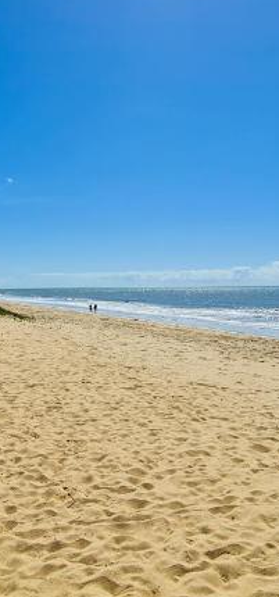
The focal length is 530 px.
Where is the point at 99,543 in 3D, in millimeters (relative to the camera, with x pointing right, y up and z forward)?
(-364, -2199, 4744)

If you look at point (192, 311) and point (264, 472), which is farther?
point (192, 311)

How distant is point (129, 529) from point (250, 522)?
1.19 meters

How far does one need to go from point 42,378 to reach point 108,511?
7160 mm

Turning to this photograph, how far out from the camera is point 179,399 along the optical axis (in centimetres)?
1052

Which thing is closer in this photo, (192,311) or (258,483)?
(258,483)

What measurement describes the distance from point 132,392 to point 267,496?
542cm

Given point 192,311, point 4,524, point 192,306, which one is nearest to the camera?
point 4,524

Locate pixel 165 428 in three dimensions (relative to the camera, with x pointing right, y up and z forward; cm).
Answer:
(40, -208, 835)

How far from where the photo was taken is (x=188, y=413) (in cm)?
941

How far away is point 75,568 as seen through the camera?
4345 millimetres

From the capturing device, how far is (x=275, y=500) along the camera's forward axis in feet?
18.9

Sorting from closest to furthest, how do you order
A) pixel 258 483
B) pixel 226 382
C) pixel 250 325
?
pixel 258 483 → pixel 226 382 → pixel 250 325

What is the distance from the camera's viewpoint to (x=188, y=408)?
9720 mm

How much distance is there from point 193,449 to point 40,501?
2.53m

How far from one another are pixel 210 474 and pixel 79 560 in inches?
94.9

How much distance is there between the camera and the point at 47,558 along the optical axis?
4.49 metres

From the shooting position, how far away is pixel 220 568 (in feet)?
14.5

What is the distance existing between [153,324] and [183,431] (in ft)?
85.3

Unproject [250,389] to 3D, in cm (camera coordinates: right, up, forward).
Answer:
(248, -209, 1196)

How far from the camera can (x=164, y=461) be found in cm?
685

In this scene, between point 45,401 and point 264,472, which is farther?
point 45,401

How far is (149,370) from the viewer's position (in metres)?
14.2
